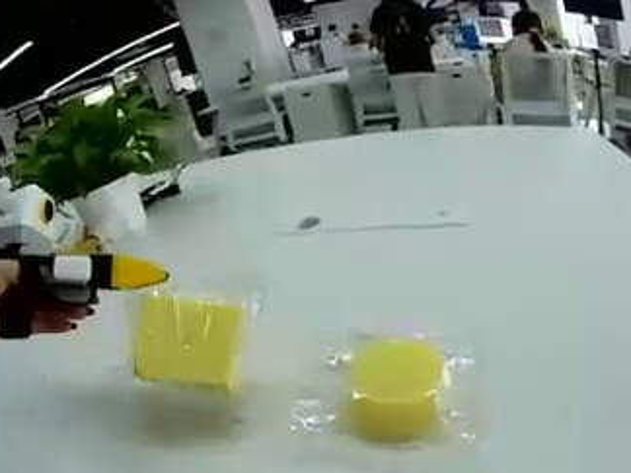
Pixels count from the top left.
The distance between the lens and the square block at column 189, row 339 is 32.8 centimeters.
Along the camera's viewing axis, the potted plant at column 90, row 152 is 68.2 centimeters out.
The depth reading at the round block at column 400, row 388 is 27.9 centimeters.
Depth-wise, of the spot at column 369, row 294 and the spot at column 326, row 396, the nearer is the spot at column 326, row 396.
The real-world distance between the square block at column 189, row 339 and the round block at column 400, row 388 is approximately 17.8 centimeters.
